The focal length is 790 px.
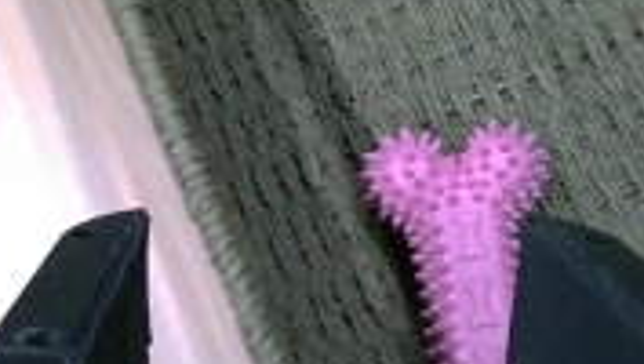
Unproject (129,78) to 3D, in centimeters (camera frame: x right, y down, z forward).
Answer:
(-7.5, -4.0, 30.5)

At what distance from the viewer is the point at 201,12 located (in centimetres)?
30.9

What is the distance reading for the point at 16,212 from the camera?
0.289 m

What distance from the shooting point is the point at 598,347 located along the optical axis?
85 millimetres

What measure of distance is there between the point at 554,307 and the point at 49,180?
0.238 meters

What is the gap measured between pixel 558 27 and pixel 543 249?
21.8 centimetres

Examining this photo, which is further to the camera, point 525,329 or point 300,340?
point 300,340

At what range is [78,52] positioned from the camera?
1.018ft

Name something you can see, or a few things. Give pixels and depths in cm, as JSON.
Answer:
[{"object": "pink spiky bone toy", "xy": [467, 303], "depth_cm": 23.6}]

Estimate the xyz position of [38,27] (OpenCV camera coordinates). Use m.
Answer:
(-0.116, -0.063, 0.316)

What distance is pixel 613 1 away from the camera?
300mm

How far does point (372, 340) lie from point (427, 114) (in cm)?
8.4

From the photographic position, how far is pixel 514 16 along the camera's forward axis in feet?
0.987

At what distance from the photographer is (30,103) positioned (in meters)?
0.304

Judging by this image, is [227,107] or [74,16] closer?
[227,107]

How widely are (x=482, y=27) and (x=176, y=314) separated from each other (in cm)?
15.3

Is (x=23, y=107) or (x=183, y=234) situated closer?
(x=183, y=234)

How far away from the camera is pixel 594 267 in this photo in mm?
89
